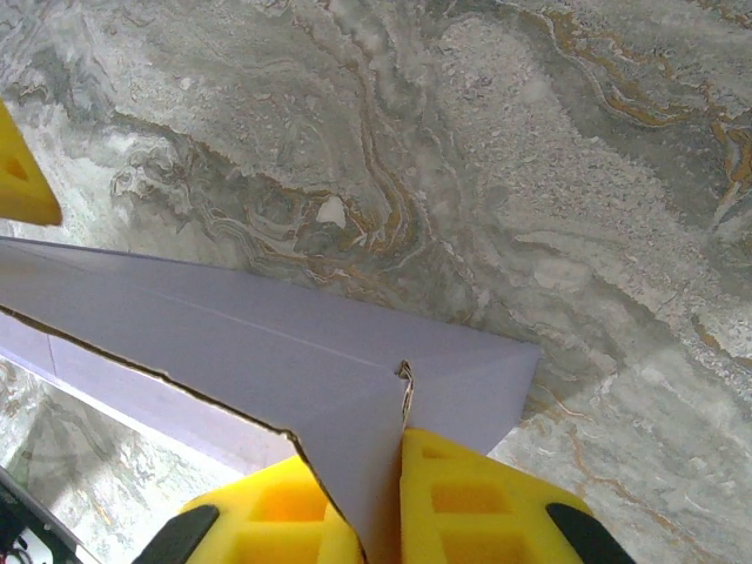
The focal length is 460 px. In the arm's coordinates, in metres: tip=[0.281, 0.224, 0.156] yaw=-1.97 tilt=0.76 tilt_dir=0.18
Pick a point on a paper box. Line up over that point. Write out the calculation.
Paper box: at (317, 370)
Spot straight below the gripper: (506, 406)
Offset right in the picture ≈ -0.013 m
Offset up in the picture ≈ 0.017 m
Picture right, in the arm's axes = (cos(yaw), sin(yaw)) = (cos(-1.97), sin(-1.97)) = (-0.389, -0.921)
Picture up, in the arm's axes = (-sin(yaw), cos(yaw)) = (0.921, -0.389)
Move = offset right × picture right + offset up × picture up = -0.013 × (-0.389, -0.921) + 0.017 × (0.921, -0.389) = (0.021, 0.005) m
Target = tip + move = (0.281, 0.224) + (0.021, 0.005) = (0.302, 0.229) m
Distance to move = √(0.021² + 0.005²) = 0.022 m
Lined up before moving (within 0.02 m)? 0.022 ≥ 0.02, so no
